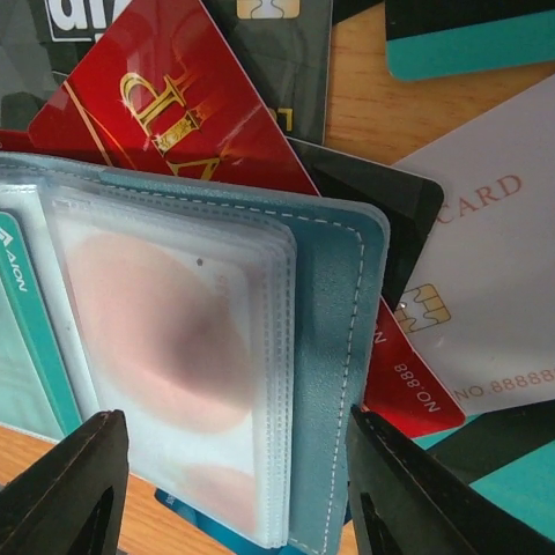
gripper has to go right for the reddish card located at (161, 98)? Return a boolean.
False
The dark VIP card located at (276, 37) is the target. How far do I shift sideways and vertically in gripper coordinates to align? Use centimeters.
0.6 centimeters right, then 7.5 centimeters up.
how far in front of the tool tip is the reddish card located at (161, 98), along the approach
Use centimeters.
2.2 centimeters.
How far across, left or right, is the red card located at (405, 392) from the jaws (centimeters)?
3.6 centimeters right.
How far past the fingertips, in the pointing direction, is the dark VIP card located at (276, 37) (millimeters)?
14 millimeters.
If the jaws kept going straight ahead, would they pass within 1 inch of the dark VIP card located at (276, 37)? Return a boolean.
False
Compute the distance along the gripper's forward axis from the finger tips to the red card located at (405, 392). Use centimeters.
0.6 centimeters.
